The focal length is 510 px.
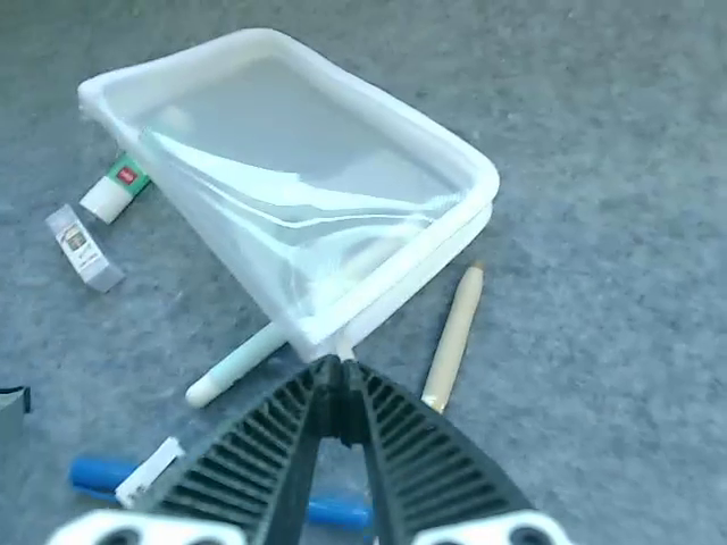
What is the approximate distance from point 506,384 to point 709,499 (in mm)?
81

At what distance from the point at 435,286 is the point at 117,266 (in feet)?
0.59

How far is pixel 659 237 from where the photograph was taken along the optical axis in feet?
0.76

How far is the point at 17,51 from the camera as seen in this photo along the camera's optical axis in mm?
408

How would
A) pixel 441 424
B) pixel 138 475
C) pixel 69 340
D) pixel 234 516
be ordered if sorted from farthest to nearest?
1. pixel 69 340
2. pixel 138 475
3. pixel 441 424
4. pixel 234 516

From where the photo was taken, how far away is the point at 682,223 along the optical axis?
0.759ft

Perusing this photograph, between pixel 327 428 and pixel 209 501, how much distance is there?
42 mm

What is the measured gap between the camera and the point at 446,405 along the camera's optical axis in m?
0.22

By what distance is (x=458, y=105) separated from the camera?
28.6 cm

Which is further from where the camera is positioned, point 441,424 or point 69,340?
point 69,340

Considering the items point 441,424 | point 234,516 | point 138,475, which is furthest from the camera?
point 138,475

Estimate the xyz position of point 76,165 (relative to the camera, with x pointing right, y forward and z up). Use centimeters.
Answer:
(-19.4, 33.1, 6.9)

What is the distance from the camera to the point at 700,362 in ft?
0.67

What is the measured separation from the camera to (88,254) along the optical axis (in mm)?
281

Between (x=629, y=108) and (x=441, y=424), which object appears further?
(x=629, y=108)

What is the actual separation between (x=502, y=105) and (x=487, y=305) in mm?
118

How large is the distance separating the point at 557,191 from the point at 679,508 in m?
0.14

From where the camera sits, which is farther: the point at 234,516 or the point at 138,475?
the point at 138,475

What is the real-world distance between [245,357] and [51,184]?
0.20 meters

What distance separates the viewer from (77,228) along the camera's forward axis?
0.29 meters

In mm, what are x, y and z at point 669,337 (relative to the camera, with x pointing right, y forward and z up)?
(120, 212, -27)

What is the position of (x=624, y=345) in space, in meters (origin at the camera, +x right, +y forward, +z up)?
(0.102, 0.214, -0.030)

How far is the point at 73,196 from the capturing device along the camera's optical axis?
319mm
